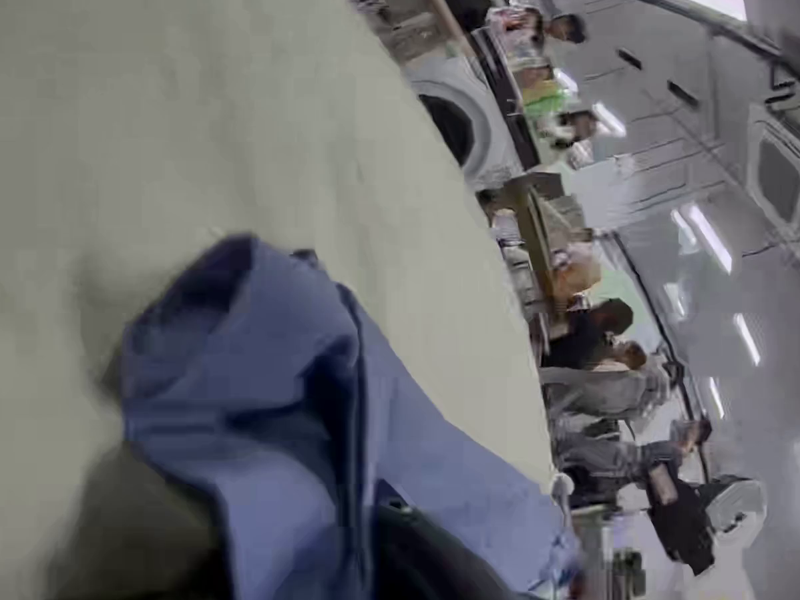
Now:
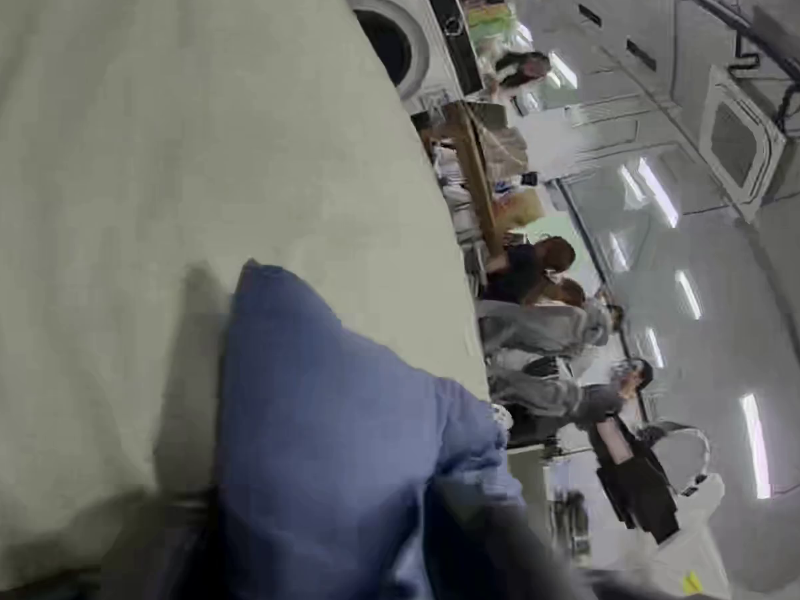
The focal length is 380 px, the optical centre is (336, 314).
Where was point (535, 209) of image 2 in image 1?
[594, 273]
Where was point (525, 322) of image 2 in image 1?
[586, 387]
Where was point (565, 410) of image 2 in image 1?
[625, 470]
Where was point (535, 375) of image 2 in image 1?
[596, 436]
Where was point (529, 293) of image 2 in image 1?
[590, 356]
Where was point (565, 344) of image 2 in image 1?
[625, 407]
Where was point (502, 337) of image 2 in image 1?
[564, 402]
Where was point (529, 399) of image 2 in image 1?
[591, 461]
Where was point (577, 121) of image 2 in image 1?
[628, 171]
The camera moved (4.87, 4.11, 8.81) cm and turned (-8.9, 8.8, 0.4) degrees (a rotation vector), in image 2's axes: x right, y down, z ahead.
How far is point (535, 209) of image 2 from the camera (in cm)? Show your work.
In image 1: (594, 273)
Lens distortion: too large to triangulate
Estimated depth ~ 162.9 cm
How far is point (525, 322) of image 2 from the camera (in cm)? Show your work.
In image 1: (586, 387)
Lens distortion: too large to triangulate
Estimated depth ~ 154.3 cm
